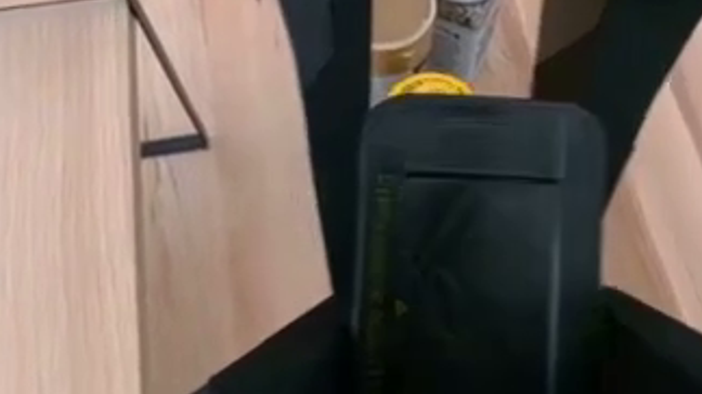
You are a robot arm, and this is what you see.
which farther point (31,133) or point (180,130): point (180,130)
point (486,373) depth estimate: 3.2 in
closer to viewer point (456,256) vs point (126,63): point (456,256)
